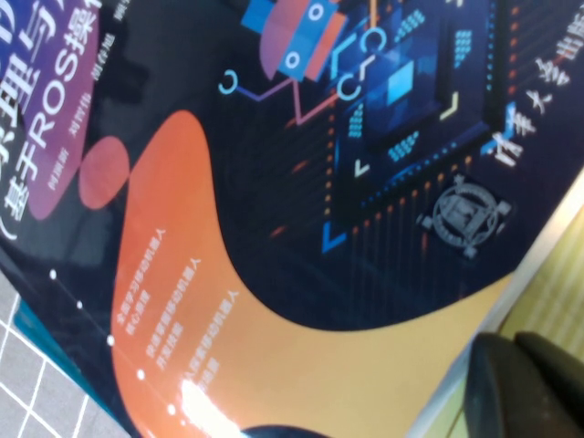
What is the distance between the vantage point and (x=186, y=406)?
18.2 centimetres

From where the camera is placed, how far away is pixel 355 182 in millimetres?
149

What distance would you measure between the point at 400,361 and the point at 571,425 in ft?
0.208

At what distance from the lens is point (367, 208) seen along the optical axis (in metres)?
0.147

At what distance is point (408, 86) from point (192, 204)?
0.078 meters

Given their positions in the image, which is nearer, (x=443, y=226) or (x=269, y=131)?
(x=443, y=226)

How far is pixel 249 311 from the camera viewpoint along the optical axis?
0.167m

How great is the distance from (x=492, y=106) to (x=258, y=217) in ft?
0.232

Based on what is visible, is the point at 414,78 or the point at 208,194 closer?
the point at 414,78

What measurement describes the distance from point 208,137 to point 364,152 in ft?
0.175

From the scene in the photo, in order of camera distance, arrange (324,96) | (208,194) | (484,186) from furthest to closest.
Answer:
1. (208,194)
2. (324,96)
3. (484,186)

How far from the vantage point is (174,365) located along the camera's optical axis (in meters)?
0.184

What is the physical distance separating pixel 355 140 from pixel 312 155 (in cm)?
1.3

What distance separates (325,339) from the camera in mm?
154

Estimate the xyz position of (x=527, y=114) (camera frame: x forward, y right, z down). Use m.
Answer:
(0.128, 0.055, -0.027)

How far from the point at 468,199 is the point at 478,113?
2.1 cm

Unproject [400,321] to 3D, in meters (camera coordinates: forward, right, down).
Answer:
(0.143, 0.028, 0.024)

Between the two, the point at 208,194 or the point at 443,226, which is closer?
the point at 443,226

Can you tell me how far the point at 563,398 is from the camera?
92 millimetres

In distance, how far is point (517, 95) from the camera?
12.9 centimetres

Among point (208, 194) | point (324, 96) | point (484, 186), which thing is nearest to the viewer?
point (484, 186)

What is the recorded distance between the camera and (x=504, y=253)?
0.429ft

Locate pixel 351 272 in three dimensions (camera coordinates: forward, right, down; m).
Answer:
(0.150, 0.017, 0.011)
